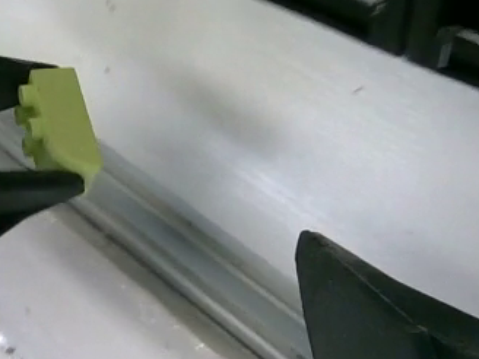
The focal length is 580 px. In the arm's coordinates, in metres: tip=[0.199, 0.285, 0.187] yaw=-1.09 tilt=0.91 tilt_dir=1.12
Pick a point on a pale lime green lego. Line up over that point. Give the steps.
Pale lime green lego: at (60, 140)
Spot straight below the gripper: (364, 160)
Error right in the picture ≈ -0.075 m
Error up in the picture ≈ 0.016 m
Picture right, in the arm's axes = (cos(yaw), sin(yaw)) = (cos(-1.09), sin(-1.09)) = (0.462, -0.887)
Picture up, in the arm's axes = (-sin(yaw), cos(yaw)) = (0.887, 0.462)
Move = error right × picture right + error up × picture up = -0.075 × (0.462, -0.887) + 0.016 × (0.887, 0.462) = (-0.020, 0.074) m
New position = tip + move = (0.199, 0.285) + (-0.020, 0.074) = (0.179, 0.359) m
Length of the move = √((-0.020)² + 0.074²) = 0.077 m
Already lined up (within 0.02 m)? 0.077 ≥ 0.02, so no
